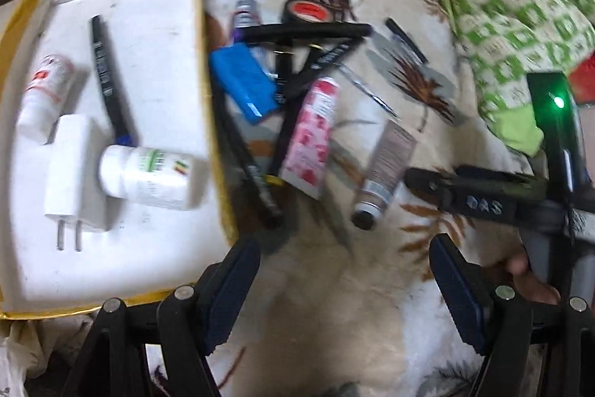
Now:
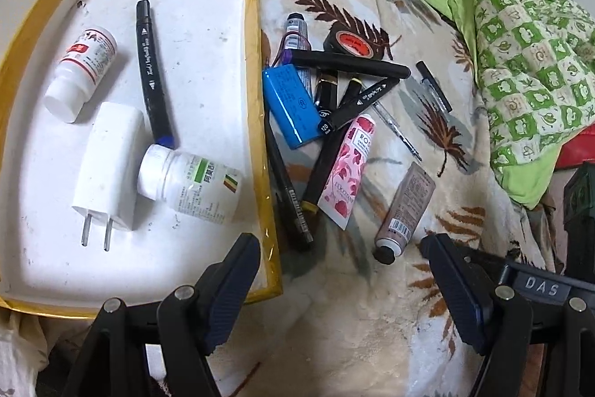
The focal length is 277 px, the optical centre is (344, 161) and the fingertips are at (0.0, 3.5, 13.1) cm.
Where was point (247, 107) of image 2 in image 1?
[202, 93]
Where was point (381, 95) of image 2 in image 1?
[345, 57]
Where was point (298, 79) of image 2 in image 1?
[250, 55]
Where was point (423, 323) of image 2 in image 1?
[415, 289]
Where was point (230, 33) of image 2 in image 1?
[180, 27]
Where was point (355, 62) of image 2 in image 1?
[310, 28]
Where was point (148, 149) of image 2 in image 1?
[106, 150]
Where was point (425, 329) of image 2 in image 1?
[419, 296]
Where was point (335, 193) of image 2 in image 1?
[299, 162]
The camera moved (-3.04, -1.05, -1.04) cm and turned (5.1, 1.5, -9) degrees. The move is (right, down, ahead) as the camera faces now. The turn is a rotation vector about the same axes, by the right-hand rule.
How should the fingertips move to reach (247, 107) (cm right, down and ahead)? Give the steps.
In image 1: (202, 93)
Lens distortion: too large to triangulate
Depth ~ 18.2 cm
Right of the camera ~ -6.7 cm
Down from the camera ~ -3.8 cm
From the fingertips = (right, down, depth) - fingertips = (-6.7, -3.8, 18.2) - (0.0, 3.5, 13.1) = (-6.7, -7.3, 5.1) cm
Would the fingertips close on that exact spot? no
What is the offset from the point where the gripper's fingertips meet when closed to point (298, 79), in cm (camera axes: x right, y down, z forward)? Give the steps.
In image 1: (250, 55)
Lens distortion: too large to triangulate
Depth ~ 21.7 cm
Right of the camera ~ -3.8 cm
Down from the camera ~ -6.7 cm
From the fingertips = (right, down, depth) - fingertips = (-3.8, -6.7, 21.7) - (0.0, 3.5, 13.1) = (-3.8, -10.2, 8.6) cm
Would the fingertips close on that exact spot? no
